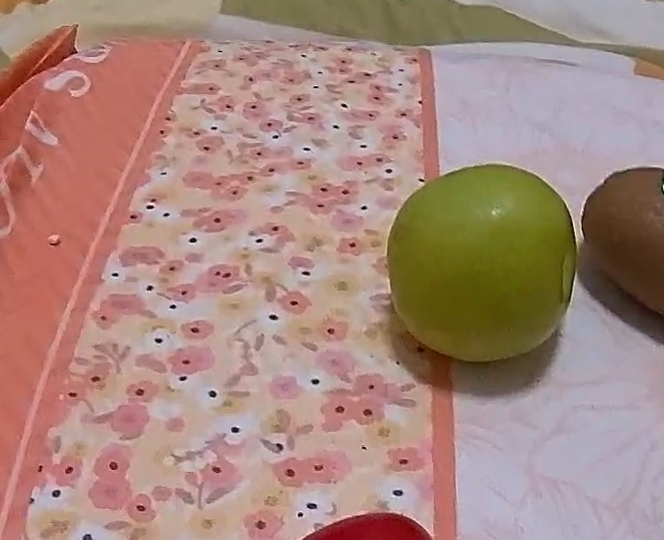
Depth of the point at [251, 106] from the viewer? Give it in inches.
~12.1 in
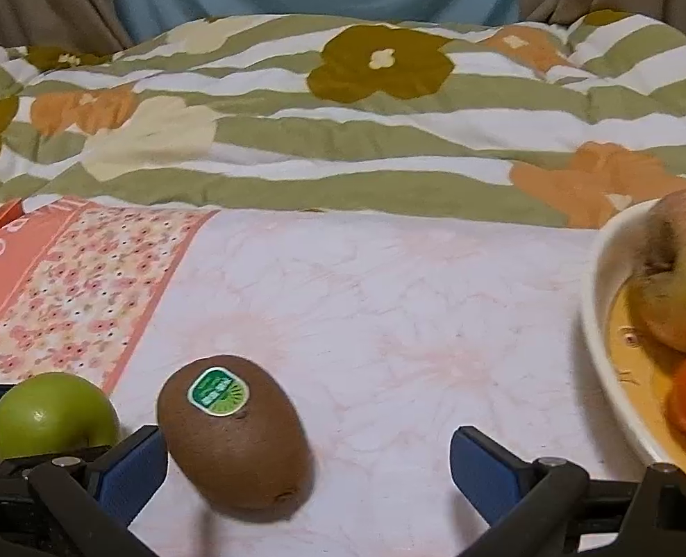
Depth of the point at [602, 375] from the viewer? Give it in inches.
~6.7 in
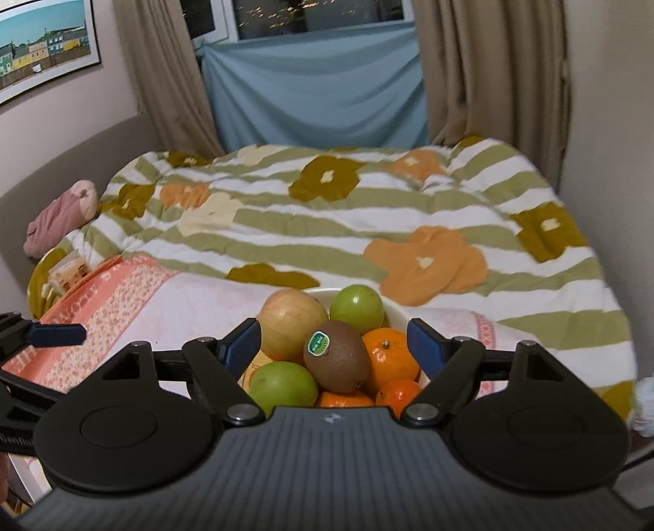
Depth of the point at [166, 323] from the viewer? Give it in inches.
~14.4 in
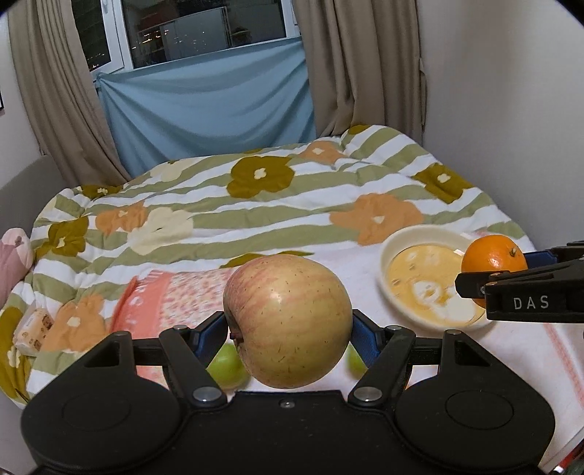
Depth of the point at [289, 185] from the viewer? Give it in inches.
~35.7 in
